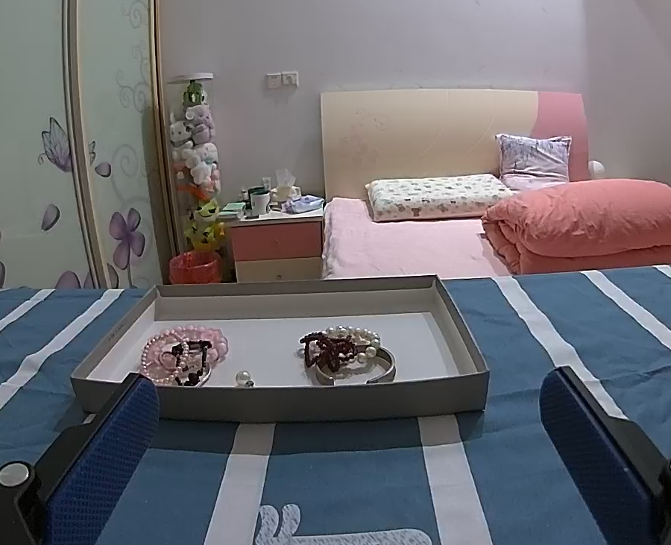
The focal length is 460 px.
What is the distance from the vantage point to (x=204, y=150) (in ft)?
7.143

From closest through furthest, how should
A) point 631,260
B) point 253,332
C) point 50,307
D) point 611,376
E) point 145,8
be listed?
point 611,376 → point 253,332 → point 50,307 → point 631,260 → point 145,8

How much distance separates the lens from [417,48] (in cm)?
218.8

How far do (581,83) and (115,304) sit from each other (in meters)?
2.631

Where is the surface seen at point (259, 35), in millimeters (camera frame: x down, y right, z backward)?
(-1236, -408, -2170)

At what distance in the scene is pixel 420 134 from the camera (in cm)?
226.6

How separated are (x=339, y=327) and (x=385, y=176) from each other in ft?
6.486

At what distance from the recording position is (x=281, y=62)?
222.1cm

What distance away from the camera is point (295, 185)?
95.25 inches

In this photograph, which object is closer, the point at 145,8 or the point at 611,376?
the point at 611,376

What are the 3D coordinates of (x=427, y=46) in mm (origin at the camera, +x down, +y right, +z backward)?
(-1184, 481, -2184)

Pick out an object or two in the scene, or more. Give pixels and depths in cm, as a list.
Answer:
- bed [414,247]: 165.2 cm
- tray [277,399]: 31.6 cm
- nightstand [277,243]: 217.1 cm

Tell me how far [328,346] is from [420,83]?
2.177 m

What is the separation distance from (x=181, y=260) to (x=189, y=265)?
0.063 metres

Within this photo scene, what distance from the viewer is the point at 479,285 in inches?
21.66

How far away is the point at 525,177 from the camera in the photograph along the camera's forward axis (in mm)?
2159

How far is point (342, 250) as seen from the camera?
168.2 centimetres

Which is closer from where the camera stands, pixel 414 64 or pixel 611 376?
pixel 611 376
